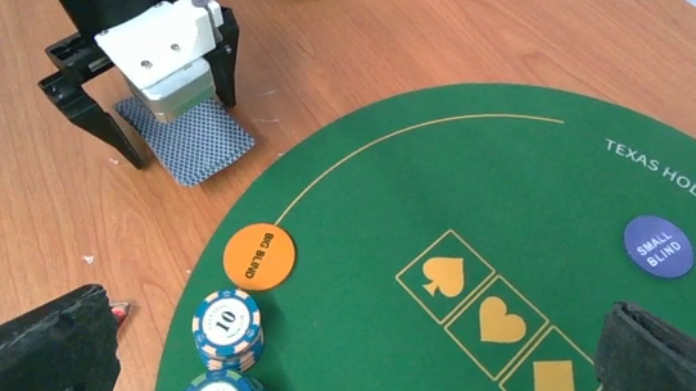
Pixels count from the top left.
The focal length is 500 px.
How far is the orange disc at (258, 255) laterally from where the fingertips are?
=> Left: 2.7 in.
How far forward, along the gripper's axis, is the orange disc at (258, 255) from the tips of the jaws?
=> About 7.8 in.
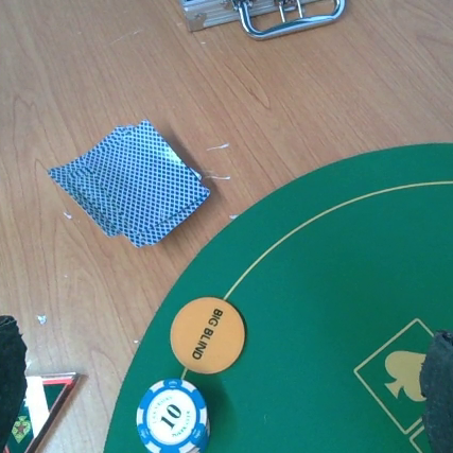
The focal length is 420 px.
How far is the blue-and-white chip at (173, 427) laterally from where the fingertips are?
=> Left: 1.1 in.
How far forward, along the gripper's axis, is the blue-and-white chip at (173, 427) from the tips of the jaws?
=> About 2.9 in.
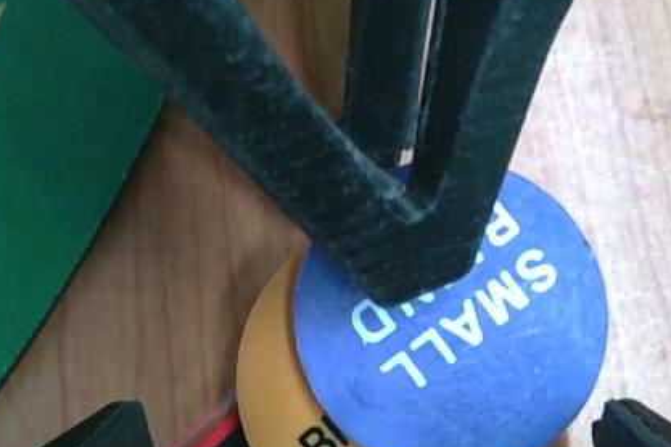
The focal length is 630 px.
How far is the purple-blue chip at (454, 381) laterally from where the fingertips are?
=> Right: 0.5 in.
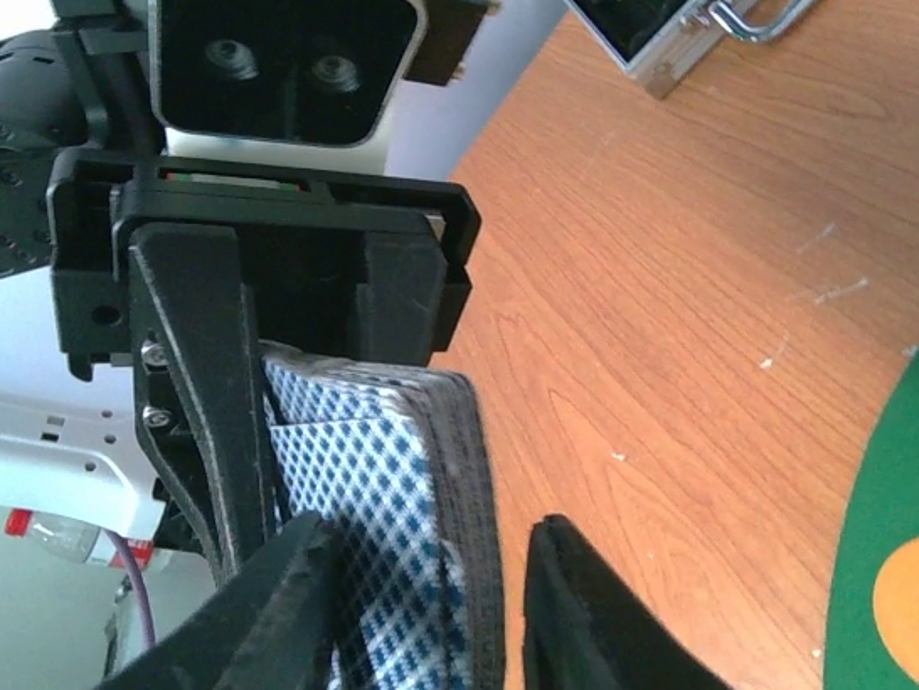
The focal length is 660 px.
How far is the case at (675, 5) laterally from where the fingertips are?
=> Right: 5.2 in.
